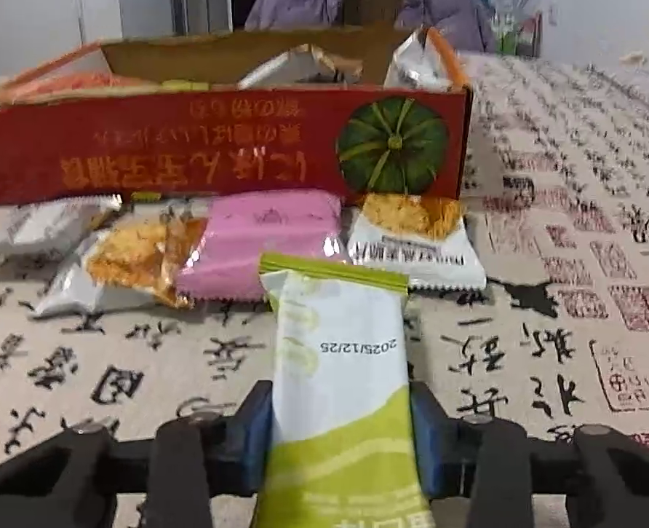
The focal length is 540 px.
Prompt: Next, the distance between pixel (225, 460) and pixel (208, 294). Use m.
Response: 0.129

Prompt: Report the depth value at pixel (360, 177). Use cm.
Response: 28.5

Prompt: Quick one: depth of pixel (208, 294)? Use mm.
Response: 216

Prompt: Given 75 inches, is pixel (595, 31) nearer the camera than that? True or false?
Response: true

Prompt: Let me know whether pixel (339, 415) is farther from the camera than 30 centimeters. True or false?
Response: false

